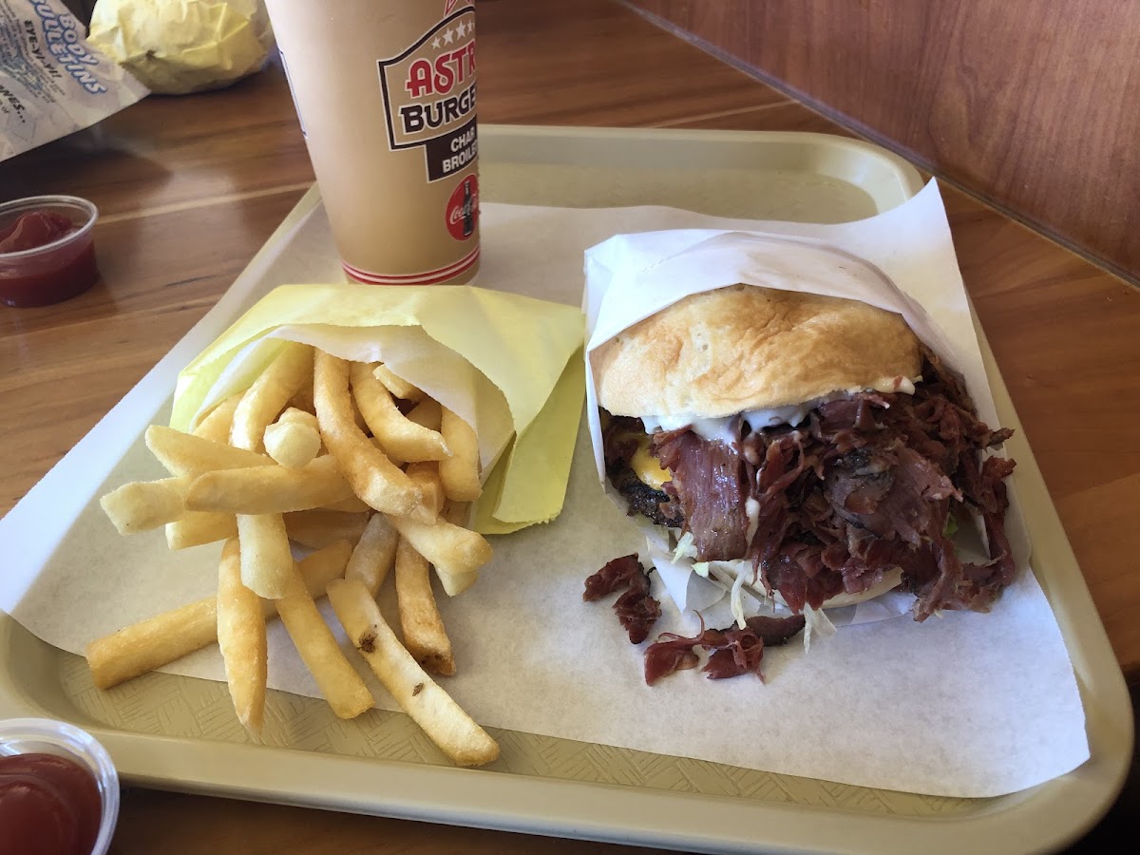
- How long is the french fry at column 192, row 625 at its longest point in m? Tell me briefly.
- Somewhere around 0.090 meters.
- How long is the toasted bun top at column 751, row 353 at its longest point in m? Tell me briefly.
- Somewhere around 0.108 meters.
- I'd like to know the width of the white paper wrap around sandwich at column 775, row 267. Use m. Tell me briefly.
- 0.123 meters, roughly.
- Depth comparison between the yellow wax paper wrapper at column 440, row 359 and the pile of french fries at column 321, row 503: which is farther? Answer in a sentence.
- The farther one is the yellow wax paper wrapper.
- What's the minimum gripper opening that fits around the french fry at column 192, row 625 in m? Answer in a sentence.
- I'd estimate 0.014 meters.
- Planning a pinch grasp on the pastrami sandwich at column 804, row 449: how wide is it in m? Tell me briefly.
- Roughly 0.148 meters.
